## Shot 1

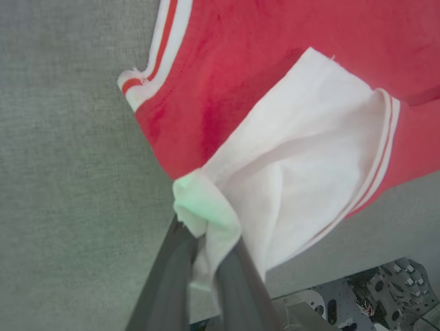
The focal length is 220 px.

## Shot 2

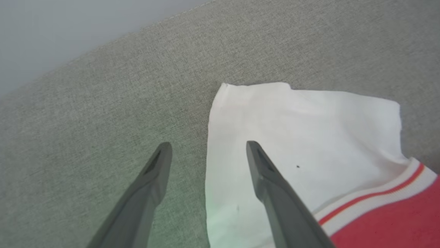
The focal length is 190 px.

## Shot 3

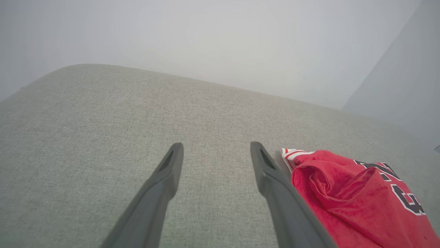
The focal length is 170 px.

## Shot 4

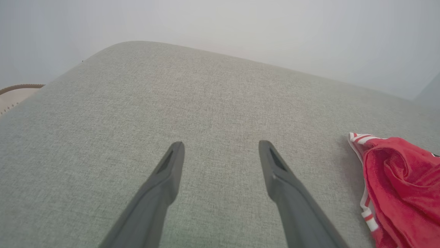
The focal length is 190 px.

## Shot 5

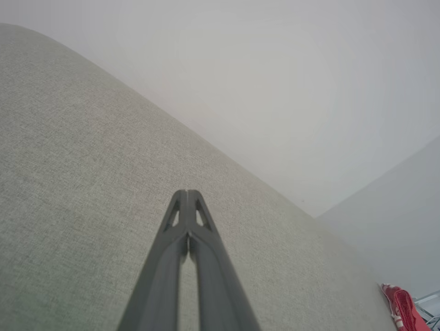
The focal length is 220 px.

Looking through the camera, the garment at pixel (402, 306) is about 0.48 m away.
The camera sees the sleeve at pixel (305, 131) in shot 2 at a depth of 0.14 m.
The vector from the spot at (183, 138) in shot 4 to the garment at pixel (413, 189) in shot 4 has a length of 0.25 m.
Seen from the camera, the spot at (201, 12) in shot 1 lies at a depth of 0.12 m.
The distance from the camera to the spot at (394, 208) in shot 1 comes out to 0.20 m.
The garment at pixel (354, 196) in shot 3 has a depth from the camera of 0.18 m.
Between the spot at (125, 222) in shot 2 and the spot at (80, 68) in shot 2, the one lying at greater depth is the spot at (80, 68) in shot 2.
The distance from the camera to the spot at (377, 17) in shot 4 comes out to 0.52 m.
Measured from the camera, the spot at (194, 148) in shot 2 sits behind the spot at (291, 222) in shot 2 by 0.07 m.
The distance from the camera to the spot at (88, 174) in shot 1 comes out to 0.12 m.
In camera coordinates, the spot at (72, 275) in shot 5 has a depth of 0.14 m.
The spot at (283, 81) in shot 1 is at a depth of 0.14 m.
